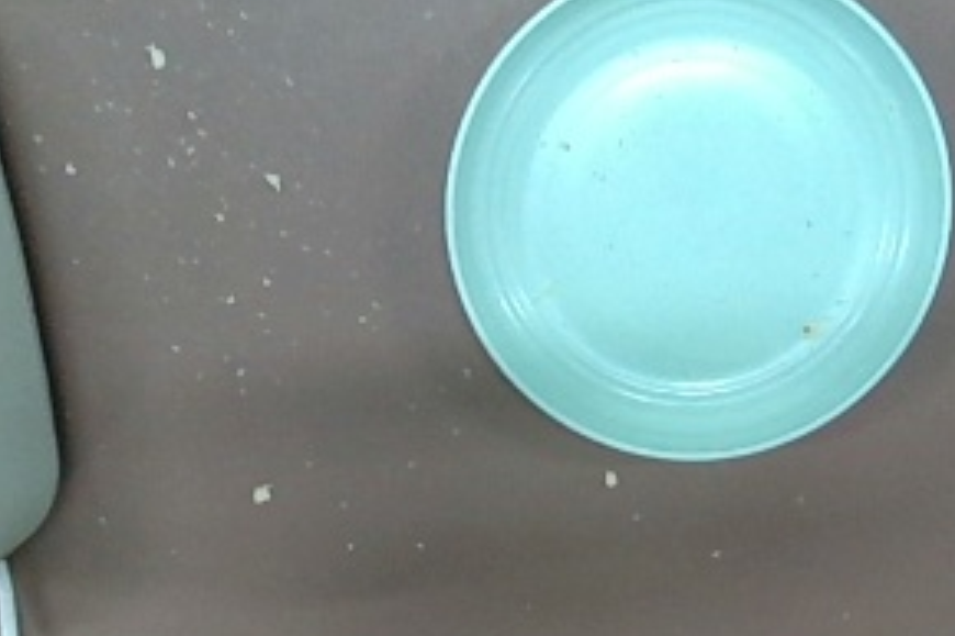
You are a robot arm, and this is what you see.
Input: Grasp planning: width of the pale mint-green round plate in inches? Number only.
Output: 7.8
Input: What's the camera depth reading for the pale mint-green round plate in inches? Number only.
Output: 20.4
